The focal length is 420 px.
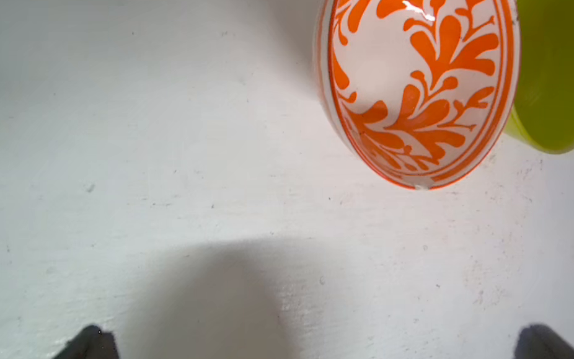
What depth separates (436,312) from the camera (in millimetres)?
290

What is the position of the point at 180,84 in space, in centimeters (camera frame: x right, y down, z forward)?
(-4.6, -4.0, 18.4)

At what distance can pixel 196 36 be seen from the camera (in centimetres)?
18.3

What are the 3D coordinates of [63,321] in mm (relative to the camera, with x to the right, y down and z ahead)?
(-89, 51, 185)

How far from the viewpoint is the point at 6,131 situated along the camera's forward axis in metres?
0.162

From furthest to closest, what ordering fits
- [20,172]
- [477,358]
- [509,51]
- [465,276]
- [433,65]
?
[477,358], [465,276], [433,65], [509,51], [20,172]

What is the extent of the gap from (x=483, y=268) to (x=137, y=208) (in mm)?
242

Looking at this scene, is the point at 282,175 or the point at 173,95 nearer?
the point at 173,95

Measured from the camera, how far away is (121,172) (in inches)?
7.13

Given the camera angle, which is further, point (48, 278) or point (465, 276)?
point (465, 276)

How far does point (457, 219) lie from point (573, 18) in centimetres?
14.5

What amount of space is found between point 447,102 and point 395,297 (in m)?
0.121

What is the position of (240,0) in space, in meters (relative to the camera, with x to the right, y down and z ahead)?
(-0.021, -0.079, 0.188)

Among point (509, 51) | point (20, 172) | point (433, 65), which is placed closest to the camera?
point (20, 172)

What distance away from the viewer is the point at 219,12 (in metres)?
0.185

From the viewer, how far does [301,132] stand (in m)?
0.217

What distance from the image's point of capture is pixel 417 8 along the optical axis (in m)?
0.209

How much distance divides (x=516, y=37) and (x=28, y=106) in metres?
0.216

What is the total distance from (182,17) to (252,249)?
10.9cm

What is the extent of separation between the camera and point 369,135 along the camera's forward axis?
8.11 inches

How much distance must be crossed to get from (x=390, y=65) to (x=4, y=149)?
17.6 cm

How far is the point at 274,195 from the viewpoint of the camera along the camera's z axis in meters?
0.217

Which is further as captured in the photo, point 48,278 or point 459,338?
point 459,338
